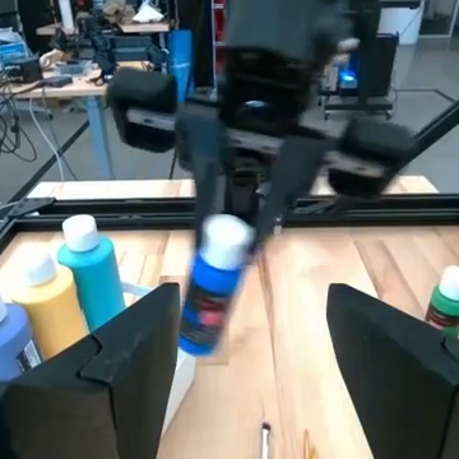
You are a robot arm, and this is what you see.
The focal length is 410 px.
Robot self-check: advance 20 inches in gripper direction; still short of the green paint bottle seen at (451, 300)? Return a boolean.
false
Please estimate how far the yellow bottle seen at (43, 292) lies ahead of the gripper tips along its pointing axis. Give it in inches. Round it. Write numbers in words.
seven inches
Is my end effector aligned on the teal bottle seen at (86, 255) inside 2 inches? Return a boolean.
false
How far should the end effector advance along its axis to be level with the teal bottle seen at (86, 255) (inches)? Round it. Write numbers in words.
nine inches
The gripper must shift which way to line up with the yellow bottle seen at (43, 292), left or right?
left
Is the green paint bottle seen at (451, 300) on the gripper's right or left side?
right
